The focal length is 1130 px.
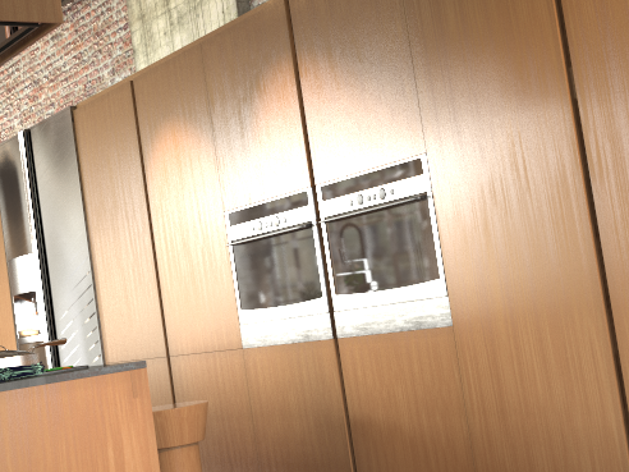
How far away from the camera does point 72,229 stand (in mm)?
8175

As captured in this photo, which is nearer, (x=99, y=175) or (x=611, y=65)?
(x=611, y=65)

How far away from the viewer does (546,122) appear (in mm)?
4588

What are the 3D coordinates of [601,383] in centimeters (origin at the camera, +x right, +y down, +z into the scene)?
(113, 58, 447)

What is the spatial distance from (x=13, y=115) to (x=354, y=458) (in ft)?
21.9

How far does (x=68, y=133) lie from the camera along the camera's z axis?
8.11 m

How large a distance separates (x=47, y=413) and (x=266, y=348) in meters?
2.60

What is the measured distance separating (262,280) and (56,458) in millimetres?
2623

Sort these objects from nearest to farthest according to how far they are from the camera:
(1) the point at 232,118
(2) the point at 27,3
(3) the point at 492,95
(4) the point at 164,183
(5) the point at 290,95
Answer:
(2) the point at 27,3, (3) the point at 492,95, (5) the point at 290,95, (1) the point at 232,118, (4) the point at 164,183

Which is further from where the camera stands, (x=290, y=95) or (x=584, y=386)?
(x=290, y=95)

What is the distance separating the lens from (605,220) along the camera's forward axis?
439 centimetres

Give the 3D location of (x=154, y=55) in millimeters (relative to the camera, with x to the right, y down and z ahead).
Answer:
(-1231, -1384, 8688)

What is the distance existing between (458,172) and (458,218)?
0.67ft

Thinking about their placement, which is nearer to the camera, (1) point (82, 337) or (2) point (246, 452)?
(2) point (246, 452)

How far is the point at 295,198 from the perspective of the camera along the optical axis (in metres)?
6.00

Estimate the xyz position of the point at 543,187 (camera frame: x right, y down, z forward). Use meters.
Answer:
(0.94, -0.20, 4.63)

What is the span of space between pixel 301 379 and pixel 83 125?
2861mm

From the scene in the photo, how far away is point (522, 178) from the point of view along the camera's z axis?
186 inches

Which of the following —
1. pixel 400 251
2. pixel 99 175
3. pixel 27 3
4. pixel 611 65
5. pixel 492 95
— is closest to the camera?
pixel 27 3

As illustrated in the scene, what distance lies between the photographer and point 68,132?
26.6ft

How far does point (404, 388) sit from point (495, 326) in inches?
27.8

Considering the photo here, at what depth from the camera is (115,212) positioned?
25.1 ft

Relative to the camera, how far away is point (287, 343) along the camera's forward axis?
20.2ft
